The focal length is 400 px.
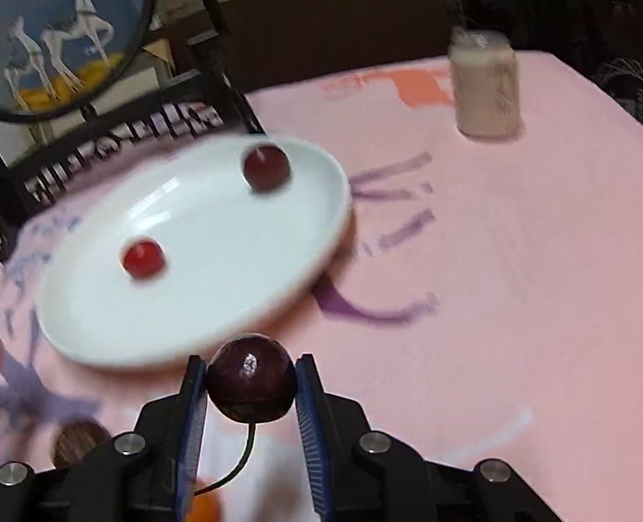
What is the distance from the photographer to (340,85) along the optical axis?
530mm

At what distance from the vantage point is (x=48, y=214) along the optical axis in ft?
1.52

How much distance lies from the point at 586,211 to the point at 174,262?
31.7 centimetres

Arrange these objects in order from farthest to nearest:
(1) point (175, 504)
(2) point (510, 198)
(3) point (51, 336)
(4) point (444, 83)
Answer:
1. (4) point (444, 83)
2. (2) point (510, 198)
3. (3) point (51, 336)
4. (1) point (175, 504)

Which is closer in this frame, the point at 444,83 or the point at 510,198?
the point at 510,198

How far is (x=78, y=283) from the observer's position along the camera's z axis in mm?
300

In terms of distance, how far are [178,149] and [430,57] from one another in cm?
82.8

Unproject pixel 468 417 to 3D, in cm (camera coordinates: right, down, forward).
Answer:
(7.1, 7.1, 16.9)

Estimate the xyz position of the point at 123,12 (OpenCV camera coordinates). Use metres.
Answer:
(-0.223, -0.303, 0.372)

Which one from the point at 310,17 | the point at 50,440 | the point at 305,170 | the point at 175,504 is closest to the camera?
the point at 175,504

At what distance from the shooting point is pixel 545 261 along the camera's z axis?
0.730 feet

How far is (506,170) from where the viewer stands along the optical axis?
30.0cm

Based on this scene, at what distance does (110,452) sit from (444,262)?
0.22 m

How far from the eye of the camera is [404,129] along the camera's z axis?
1.278 ft

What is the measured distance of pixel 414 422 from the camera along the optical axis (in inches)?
6.88

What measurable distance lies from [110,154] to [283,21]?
777 millimetres

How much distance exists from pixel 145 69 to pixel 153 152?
0.80 meters

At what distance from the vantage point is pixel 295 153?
34.1cm

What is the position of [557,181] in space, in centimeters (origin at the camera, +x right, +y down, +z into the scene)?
(18.8, -6.1, 27.3)

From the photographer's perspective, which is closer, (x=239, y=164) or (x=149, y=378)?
(x=149, y=378)

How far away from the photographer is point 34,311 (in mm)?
301

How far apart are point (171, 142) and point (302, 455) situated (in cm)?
44.5

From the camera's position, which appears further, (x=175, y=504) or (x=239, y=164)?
(x=239, y=164)
